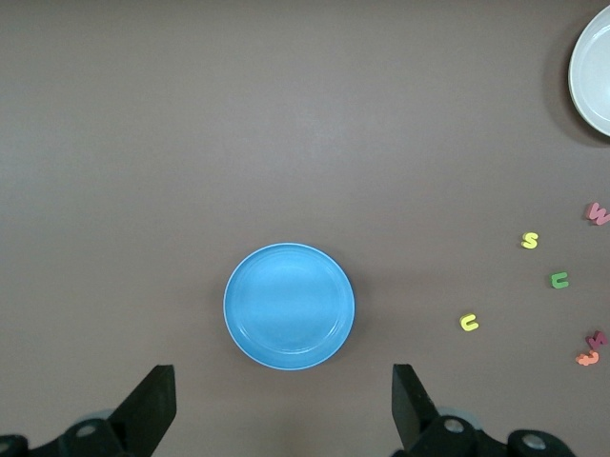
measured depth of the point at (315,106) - 21.5 inches
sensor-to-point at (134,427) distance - 4.6 inches
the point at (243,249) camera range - 22.5 inches
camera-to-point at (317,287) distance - 22.4 inches
